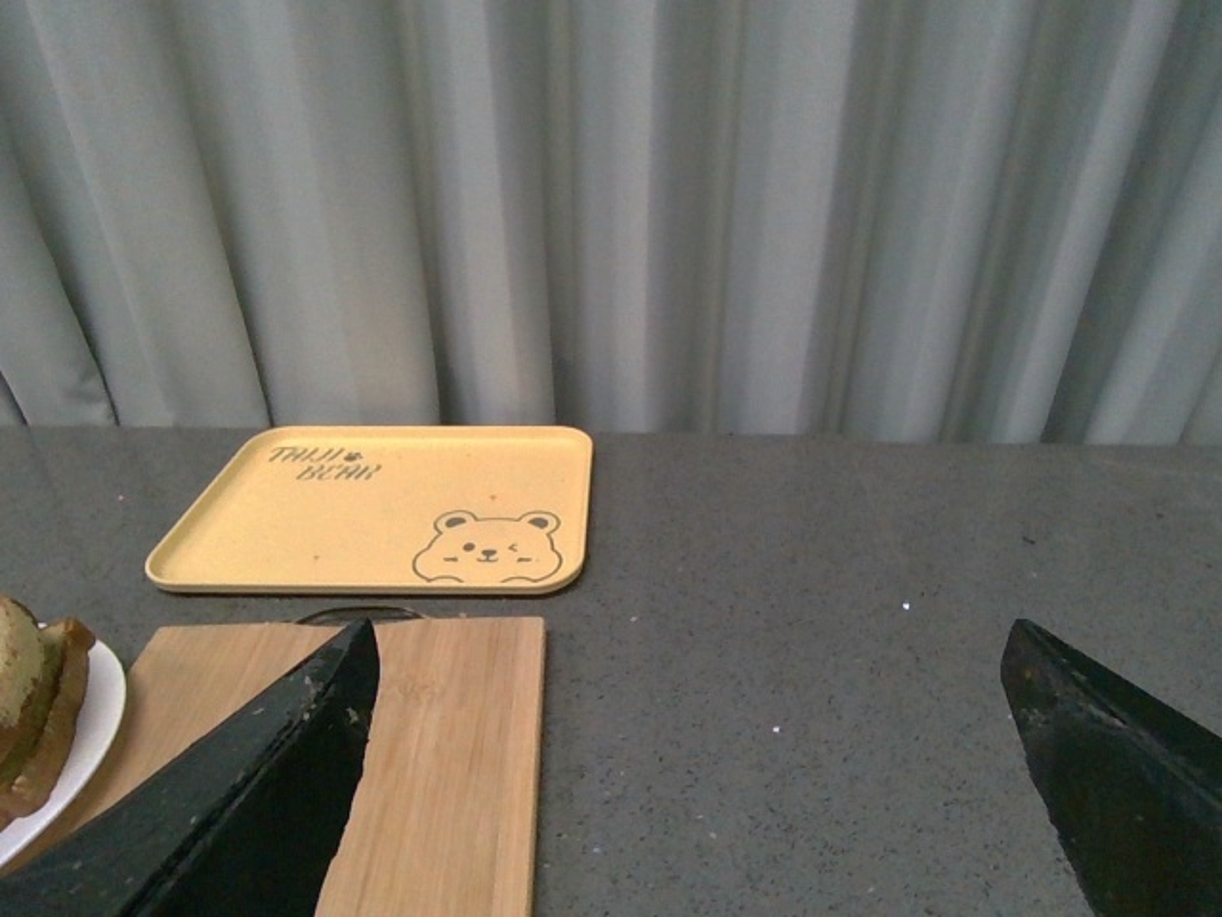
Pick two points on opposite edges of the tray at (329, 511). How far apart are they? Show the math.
Actual size: about 31.1 cm
Edge pixels: (189, 510), (587, 510)
Apparent size = 587 - 189 = 398 px
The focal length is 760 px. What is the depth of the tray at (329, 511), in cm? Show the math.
Distance from the camera = focal length * actual size / apparent size = 760 * 31.1 / 398 = 59.4 cm
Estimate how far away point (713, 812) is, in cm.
37.2
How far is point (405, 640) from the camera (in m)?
0.45
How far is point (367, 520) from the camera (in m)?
0.60
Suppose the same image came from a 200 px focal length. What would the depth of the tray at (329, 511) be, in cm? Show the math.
Distance from the camera = focal length * actual size / apparent size = 200 * 31.1 / 398 = 15.6 cm
